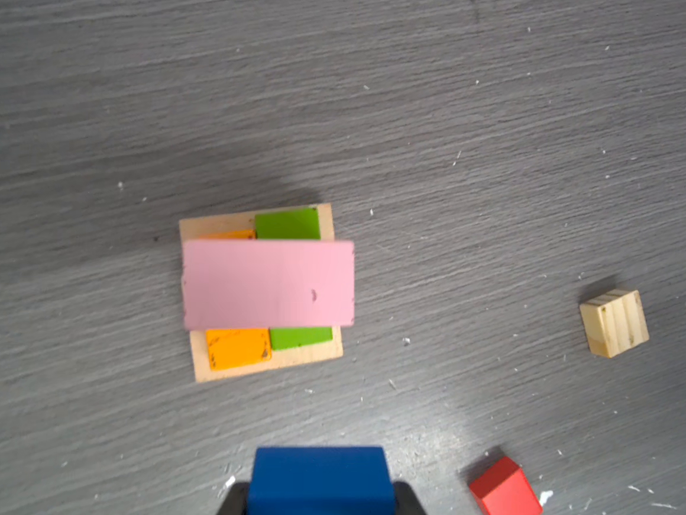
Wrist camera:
Seen from the wrist camera, is moving the red block @ column 502, row 491 toward the blue block @ column 321, row 493 a move to the right or to the left?
left
right or left: where does the pink block @ column 253, row 283 have to go to get to the red block @ column 502, row 491?
right
Is the orange block @ column 238, row 347 positioned on the right or on the left of the red block @ column 502, row 491, as seen in the image?
left
In the image, is the blue block @ column 321, row 493 up or down from the green block @ column 289, row 224?
down
